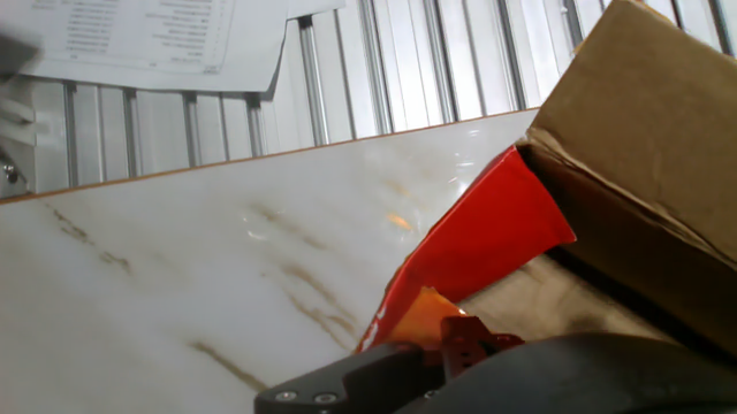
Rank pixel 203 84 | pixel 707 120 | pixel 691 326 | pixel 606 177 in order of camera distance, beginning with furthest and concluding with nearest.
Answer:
pixel 203 84 → pixel 691 326 → pixel 606 177 → pixel 707 120

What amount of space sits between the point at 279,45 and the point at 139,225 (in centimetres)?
15.8

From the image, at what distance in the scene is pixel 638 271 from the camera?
265 millimetres

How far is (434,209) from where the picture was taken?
1.118ft

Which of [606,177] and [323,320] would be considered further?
[323,320]

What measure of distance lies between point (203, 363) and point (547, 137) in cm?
26.2

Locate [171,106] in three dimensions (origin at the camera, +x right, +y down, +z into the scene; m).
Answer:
(-0.146, -0.073, 0.373)

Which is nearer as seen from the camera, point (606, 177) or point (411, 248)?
point (606, 177)

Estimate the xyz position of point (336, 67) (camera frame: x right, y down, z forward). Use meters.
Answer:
(-0.027, -0.099, 0.364)

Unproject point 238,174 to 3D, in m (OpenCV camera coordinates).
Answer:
(-0.094, -0.024, 0.358)

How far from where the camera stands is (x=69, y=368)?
35.0 cm

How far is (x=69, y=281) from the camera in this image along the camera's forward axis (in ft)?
1.18

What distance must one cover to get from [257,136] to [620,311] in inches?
10.25

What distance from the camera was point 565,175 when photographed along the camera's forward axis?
201 millimetres

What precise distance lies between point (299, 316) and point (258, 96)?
0.16 m

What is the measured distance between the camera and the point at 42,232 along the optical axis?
14.40 inches

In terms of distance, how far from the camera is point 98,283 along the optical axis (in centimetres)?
35.6

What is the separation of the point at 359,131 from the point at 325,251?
8.5 centimetres

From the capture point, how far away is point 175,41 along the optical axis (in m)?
0.38

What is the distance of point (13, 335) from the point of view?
1.172ft

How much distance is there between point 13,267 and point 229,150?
0.17 meters

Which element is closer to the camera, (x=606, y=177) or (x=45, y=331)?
(x=606, y=177)

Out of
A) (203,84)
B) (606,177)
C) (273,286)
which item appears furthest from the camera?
(203,84)
